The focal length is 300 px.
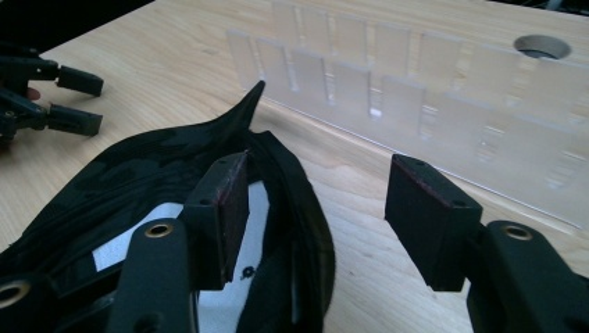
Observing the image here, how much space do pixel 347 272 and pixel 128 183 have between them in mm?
180

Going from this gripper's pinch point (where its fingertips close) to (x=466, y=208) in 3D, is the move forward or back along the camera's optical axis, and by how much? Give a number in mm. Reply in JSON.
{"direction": "back", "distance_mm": 41}

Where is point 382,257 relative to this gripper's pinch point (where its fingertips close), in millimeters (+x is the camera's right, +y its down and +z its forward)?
(48, 52, 79)

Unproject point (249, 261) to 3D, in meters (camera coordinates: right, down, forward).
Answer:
(-0.029, 0.061, 0.194)

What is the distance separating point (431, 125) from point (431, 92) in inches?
1.01

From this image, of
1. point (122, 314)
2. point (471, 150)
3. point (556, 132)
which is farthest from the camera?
point (471, 150)

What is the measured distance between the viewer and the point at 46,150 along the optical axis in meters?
0.291

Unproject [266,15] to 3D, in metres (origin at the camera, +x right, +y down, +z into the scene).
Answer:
(-0.040, -0.213, 0.426)

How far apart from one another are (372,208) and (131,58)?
0.362 metres

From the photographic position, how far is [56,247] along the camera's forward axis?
8.16 inches

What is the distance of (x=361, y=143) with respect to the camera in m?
0.251

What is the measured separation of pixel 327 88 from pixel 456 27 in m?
0.229

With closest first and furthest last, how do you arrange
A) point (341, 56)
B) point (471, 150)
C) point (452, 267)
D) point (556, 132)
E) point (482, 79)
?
1. point (452, 267)
2. point (556, 132)
3. point (471, 150)
4. point (482, 79)
5. point (341, 56)

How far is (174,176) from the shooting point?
241 mm

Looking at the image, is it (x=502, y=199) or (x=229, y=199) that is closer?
(x=229, y=199)

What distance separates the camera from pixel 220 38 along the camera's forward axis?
15.70 inches

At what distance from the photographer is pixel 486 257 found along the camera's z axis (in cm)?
6.7

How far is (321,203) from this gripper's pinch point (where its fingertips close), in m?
0.111

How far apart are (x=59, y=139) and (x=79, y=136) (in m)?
0.021

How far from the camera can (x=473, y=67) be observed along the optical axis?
0.724 feet

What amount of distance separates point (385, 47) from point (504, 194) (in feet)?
0.485

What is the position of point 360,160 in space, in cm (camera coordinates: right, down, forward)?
(5.3, -0.5, 24.1)

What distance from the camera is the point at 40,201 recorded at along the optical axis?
0.250 metres

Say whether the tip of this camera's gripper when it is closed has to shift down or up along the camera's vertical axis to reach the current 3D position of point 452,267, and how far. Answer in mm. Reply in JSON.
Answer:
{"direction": "down", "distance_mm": 20}

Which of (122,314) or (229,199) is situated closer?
(122,314)

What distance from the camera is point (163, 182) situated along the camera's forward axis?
237 millimetres
